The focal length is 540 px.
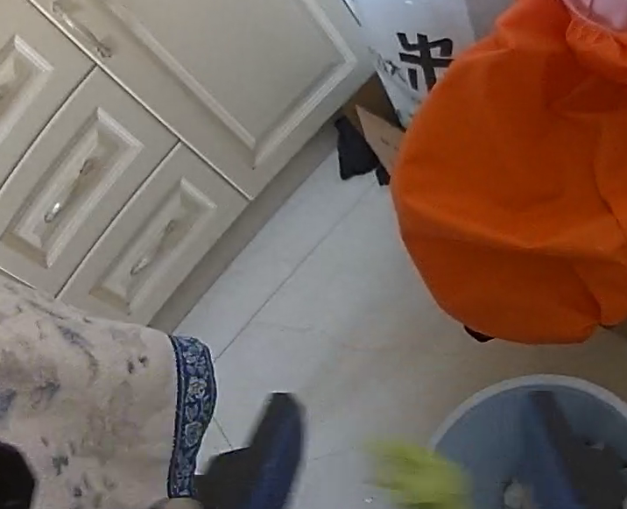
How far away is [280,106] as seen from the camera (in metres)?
1.059

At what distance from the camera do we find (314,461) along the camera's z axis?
87.5cm

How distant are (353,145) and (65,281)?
649 mm

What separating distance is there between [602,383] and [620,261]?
36.8 centimetres

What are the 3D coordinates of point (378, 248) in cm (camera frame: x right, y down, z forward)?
(12.1, -1.2, 100.6)

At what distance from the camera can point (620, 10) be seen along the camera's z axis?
1.281 ft

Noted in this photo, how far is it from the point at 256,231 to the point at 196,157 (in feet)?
0.804

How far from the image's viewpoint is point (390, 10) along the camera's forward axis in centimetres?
60.2

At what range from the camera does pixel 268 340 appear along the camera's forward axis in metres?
1.048

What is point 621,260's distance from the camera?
0.390 metres

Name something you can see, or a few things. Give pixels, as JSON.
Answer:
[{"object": "green bag", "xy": [426, 479]}]

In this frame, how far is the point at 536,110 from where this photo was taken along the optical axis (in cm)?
45.8

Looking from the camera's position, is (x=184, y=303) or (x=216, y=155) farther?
(x=184, y=303)

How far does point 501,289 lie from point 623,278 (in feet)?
0.402

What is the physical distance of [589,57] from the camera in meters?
0.410

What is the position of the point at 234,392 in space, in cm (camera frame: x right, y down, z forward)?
(-16.0, 26.6, 103.5)

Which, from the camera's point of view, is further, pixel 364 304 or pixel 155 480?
pixel 364 304

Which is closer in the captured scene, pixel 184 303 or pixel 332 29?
pixel 332 29
